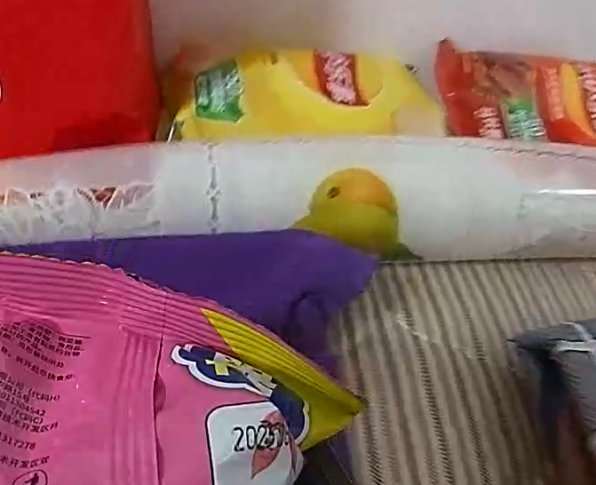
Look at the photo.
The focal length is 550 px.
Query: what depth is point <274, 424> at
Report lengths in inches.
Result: Maybe 3.7 inches.
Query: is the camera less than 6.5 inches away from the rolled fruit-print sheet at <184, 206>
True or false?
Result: False
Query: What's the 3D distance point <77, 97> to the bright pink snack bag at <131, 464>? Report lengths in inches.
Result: The distance is about 7.8 inches.
